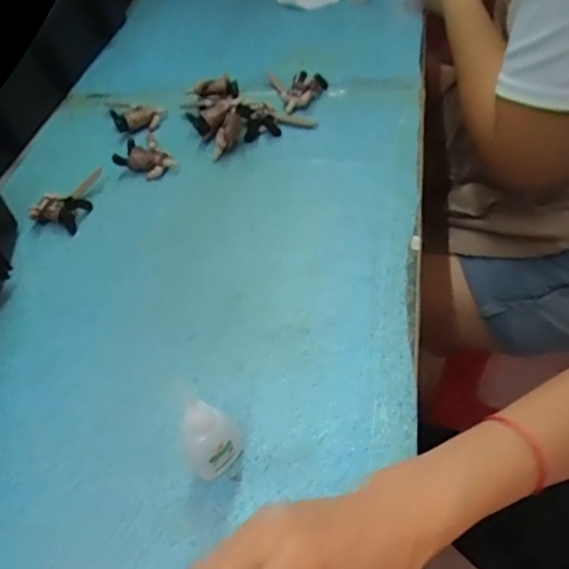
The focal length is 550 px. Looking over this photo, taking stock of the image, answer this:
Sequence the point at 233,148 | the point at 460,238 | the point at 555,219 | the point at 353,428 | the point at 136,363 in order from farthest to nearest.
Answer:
1. the point at 460,238
2. the point at 555,219
3. the point at 233,148
4. the point at 136,363
5. the point at 353,428

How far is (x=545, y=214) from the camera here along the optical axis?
2.064ft

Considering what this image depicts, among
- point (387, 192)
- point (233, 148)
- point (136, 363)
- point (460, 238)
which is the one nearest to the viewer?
point (136, 363)

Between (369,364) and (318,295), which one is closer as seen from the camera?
(369,364)

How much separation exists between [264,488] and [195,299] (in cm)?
16.5

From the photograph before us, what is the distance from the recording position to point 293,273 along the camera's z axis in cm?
45.2

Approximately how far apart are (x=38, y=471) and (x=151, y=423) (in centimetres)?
7.7

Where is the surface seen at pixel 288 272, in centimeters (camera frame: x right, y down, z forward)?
(0.3, -1.0, 45.3)

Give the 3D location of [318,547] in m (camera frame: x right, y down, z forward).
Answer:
(0.014, 0.112, 0.236)

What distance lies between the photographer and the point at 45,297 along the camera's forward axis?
17.99 inches

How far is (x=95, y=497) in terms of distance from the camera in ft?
1.138

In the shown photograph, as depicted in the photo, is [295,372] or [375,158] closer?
[295,372]

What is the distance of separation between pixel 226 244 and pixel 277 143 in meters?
0.140

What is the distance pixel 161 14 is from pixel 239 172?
349 millimetres

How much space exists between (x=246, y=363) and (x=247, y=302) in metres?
0.055

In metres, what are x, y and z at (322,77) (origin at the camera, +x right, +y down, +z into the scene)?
(0.042, -0.225, 0.600)

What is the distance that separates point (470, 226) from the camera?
26.82 inches

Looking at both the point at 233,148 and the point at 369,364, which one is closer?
the point at 369,364

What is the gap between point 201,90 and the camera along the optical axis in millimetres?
595

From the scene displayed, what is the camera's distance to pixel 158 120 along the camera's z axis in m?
0.594

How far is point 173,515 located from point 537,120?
489mm

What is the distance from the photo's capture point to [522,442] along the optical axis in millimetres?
293

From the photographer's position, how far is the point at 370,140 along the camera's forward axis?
552 millimetres
